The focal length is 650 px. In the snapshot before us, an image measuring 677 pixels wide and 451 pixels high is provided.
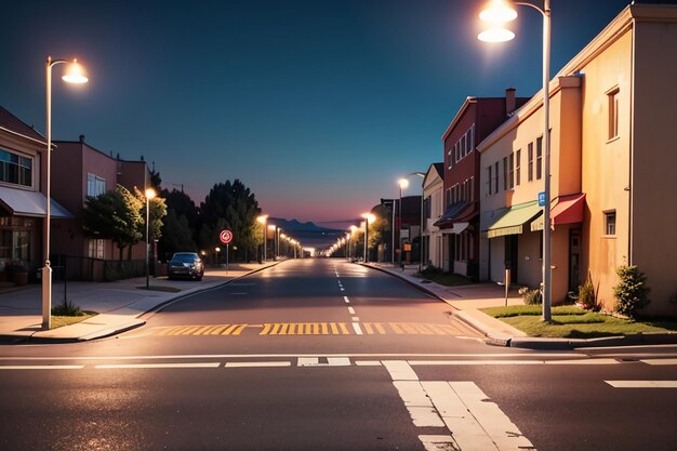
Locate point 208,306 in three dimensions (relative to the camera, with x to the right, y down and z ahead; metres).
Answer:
(-4.76, 2.96, 23.64)

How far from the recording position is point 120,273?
36781 mm

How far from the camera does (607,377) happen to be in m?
9.80

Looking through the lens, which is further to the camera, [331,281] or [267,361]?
[331,281]

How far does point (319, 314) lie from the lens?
66.5 ft

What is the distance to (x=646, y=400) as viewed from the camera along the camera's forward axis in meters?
8.30

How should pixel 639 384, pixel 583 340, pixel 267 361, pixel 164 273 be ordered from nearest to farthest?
pixel 639 384, pixel 267 361, pixel 583 340, pixel 164 273

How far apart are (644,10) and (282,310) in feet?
44.6

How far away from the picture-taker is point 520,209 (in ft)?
87.9

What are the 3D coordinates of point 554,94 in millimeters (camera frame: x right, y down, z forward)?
(7186, -4358, 21578)

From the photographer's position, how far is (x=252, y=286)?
35688 mm

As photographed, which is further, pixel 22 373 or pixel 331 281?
pixel 331 281

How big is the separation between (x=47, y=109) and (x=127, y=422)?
37.2 ft

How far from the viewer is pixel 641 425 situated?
7168mm

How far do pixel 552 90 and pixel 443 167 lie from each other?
31207mm

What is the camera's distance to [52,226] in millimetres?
36000

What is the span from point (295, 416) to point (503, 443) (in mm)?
2383

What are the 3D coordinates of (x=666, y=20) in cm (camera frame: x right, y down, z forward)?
(840, -526, 1658)

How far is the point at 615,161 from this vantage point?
58.1 ft

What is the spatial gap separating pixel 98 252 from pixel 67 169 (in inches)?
231

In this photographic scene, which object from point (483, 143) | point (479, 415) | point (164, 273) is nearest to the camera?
point (479, 415)

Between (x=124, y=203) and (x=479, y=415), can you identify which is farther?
(x=124, y=203)

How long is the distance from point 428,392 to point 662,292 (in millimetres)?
10399
